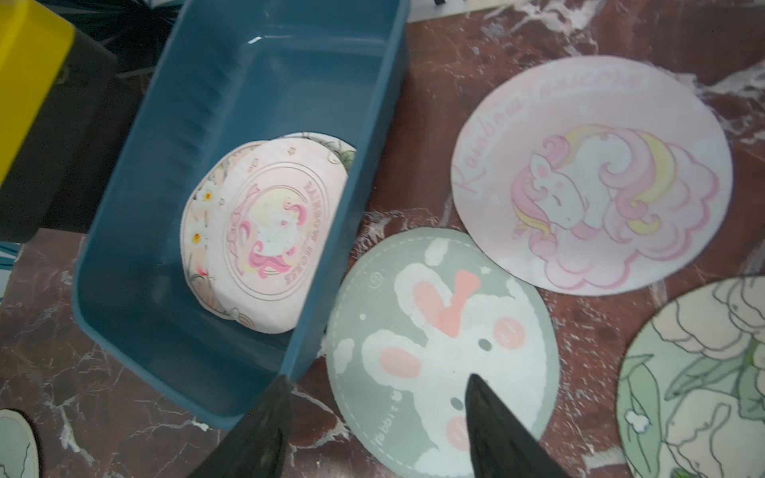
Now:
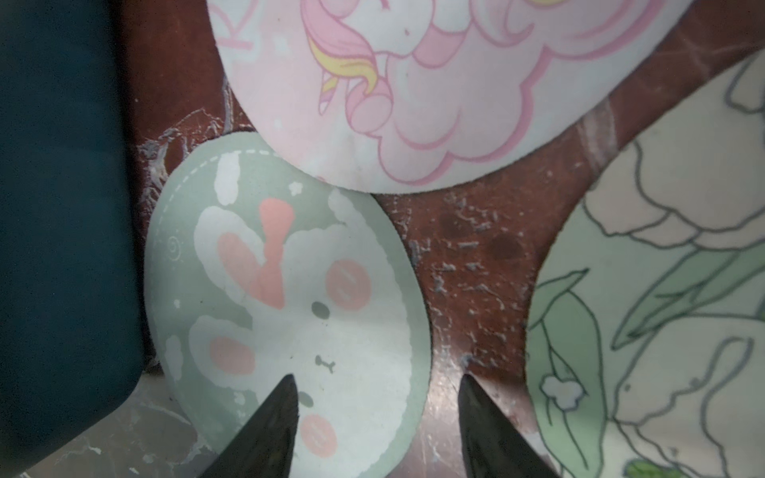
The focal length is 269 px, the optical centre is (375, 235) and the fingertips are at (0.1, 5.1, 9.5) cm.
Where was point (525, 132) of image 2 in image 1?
[624, 281]
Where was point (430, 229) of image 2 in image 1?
[565, 314]
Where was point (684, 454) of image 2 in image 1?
[702, 467]
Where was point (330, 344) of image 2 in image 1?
[487, 368]
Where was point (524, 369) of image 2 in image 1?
[616, 404]
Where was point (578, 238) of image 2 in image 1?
[648, 338]
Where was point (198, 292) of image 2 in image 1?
[386, 313]
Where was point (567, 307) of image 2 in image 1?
[642, 372]
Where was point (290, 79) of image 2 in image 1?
[497, 216]
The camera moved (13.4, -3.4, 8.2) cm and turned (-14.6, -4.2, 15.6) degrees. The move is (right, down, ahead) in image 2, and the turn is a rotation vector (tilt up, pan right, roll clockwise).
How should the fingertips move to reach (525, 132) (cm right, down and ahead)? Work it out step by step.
Same point in image 1: (624, 281)
Lens distortion: small
Corrected for the turn = (624, 281) rotated by (14.6, 4.2, -15.6) degrees = (663, 135)
Disparity in x = 663 - 525 = 138 px
Pixels from centre = 663 - 375 = 288 px
Depth = (focal length × move right - pixels from centre × move ahead) / disparity = (269 × 13.4 - 288 × 8.2) / 138 = (3604.6 - 2361.6) / 138 = 1243 / 138 = 9.0 cm
Right of the camera ≈ 5.0 cm
Down from the camera ≈ -3.2 cm
From the fingertips = (right, down, depth) - fingertips = (5.0, -3.2, 9.0) - (0.1, 5.1, 9.5) = (4.9, -8.3, -0.5) cm
Would the fingertips close on that exact spot? no
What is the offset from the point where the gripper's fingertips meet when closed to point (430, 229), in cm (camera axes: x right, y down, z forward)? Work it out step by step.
Same point in image 1: (565, 314)
Lens distortion: small
Corrected for the turn = (565, 314) rotated by (14.6, 4.2, -15.6) degrees = (598, 188)
Disparity in x = 598 - 430 = 168 px
Pixels from centre = 598 - 375 = 223 px
Depth = (focal length × move right - pixels from centre × move ahead) / disparity = (269 × 13.4 - 223 × 8.2) / 168 = (3604.6 - 1828.6) / 168 = 1776 / 168 = 10.6 cm
Right of the camera = (x - centre x) × depth / focal length = (430 - 375) × 10.6 / 269 = 2.2 cm
Down from the camera = (y - centre y) × depth / focal length = (229 - 235) × 10.6 / 269 = -0.2 cm
From the fingertips = (right, down, depth) - fingertips = (2.2, -0.2, 10.6) - (0.1, 5.1, 9.5) = (2.1, -5.3, 1.1) cm
Would the fingertips close on that exact spot? no
